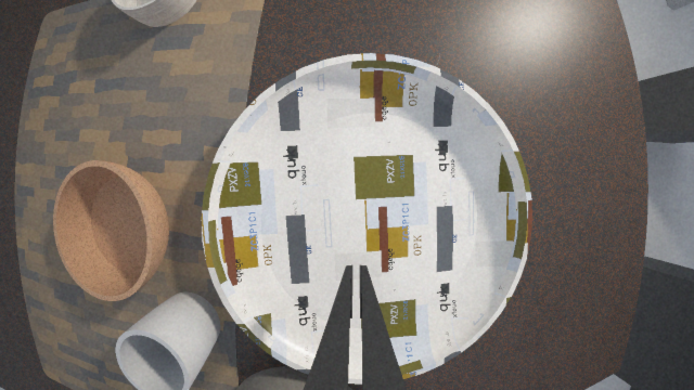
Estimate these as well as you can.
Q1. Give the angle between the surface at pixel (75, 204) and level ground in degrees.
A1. approx. 80°

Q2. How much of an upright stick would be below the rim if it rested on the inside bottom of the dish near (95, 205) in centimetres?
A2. approx. 3.7 centimeters

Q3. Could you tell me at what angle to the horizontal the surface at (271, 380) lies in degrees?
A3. approx. 90°

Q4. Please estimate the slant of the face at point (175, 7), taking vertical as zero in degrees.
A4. approx. 6°

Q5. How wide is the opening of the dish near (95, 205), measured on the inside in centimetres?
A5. approx. 9.1 centimeters

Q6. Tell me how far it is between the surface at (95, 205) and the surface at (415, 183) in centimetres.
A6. approx. 25.4 centimeters

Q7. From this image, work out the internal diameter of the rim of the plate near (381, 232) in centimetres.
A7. approx. 21.7 centimeters

